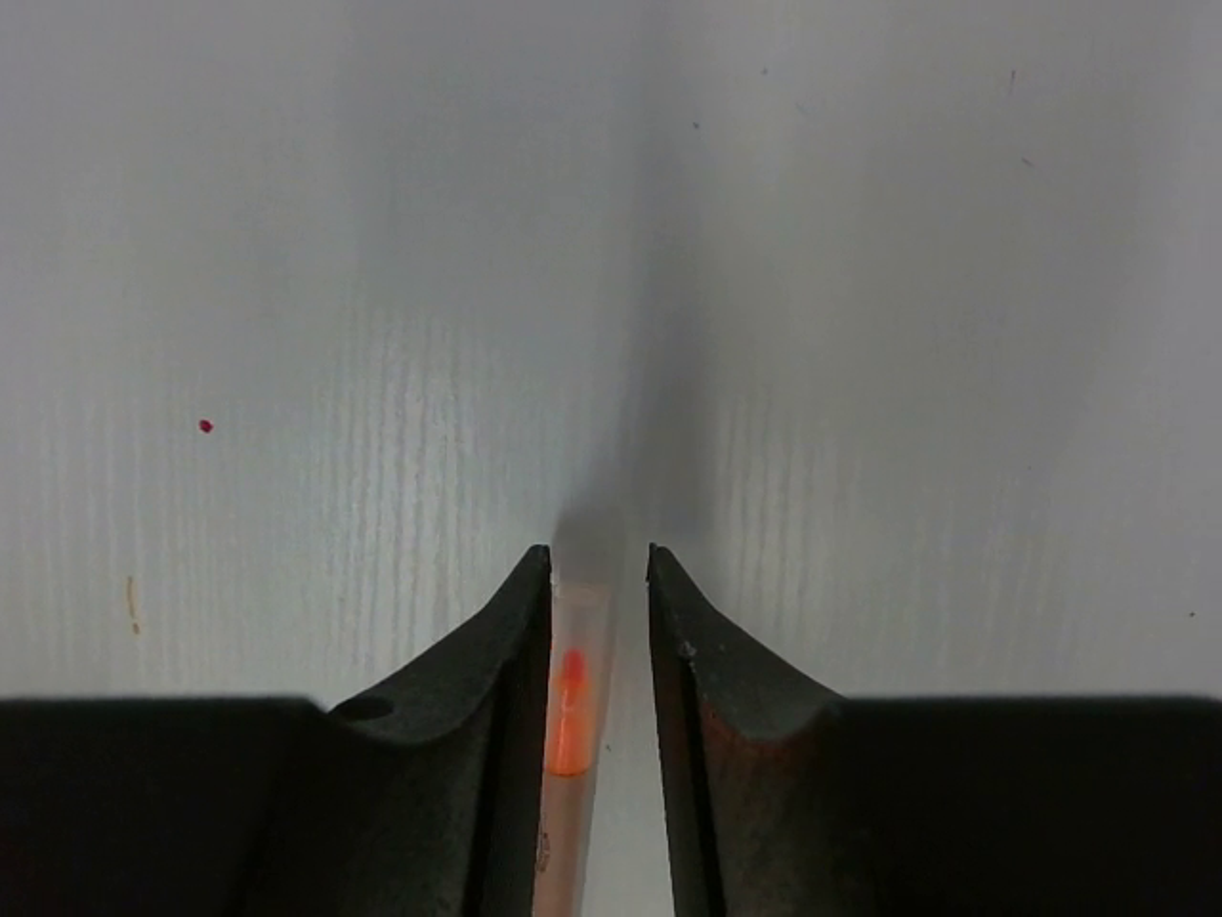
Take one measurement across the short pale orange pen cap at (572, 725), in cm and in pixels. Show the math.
Actual size ≈ 2.7 cm
Edge pixels: (568, 774), (579, 652)
Size in pixels = √((579 − 568)² + (774 − 652)²) = 122 px
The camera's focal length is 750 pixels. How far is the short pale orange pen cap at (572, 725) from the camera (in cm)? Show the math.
Depth = focal length × actual size / size in pixels = 750 × 2.7 / 122 = 16.6 cm
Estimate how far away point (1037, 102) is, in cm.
14.1
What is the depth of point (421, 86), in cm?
14.5
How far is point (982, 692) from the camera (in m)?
0.161
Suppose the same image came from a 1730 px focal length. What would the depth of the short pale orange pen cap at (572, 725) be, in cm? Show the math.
Depth = focal length × actual size / size in pixels = 1730 × 2.7 / 122 = 38.3 cm
